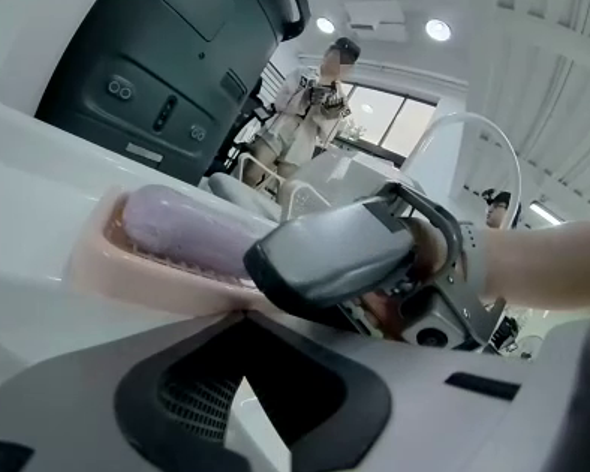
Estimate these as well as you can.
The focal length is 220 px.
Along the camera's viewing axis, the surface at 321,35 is 4532 mm out.
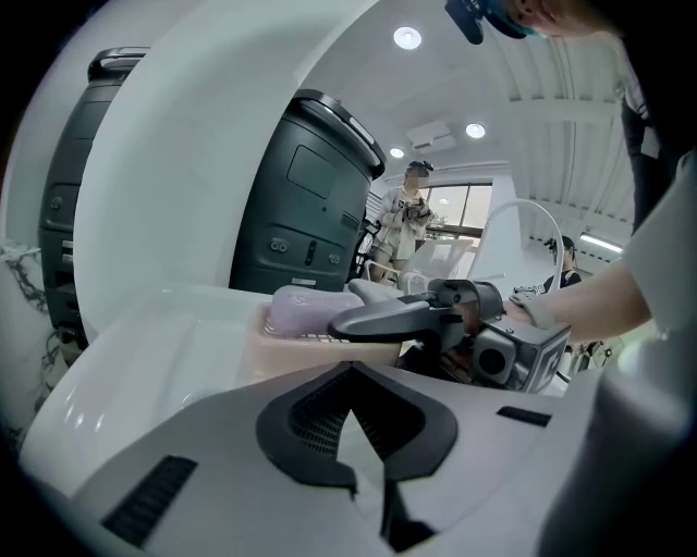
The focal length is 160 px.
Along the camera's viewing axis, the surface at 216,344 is 105 mm out.
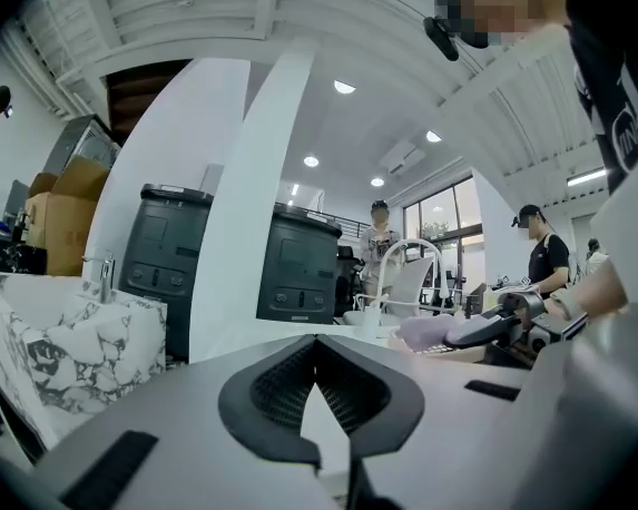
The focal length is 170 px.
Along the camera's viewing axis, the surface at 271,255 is 832 mm out.
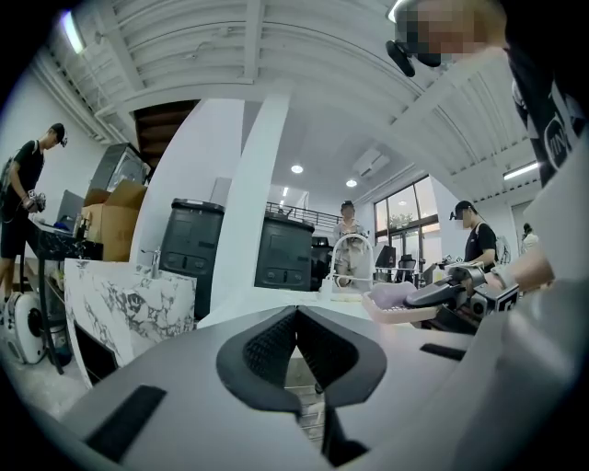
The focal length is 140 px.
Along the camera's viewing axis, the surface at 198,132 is 1090 mm out.
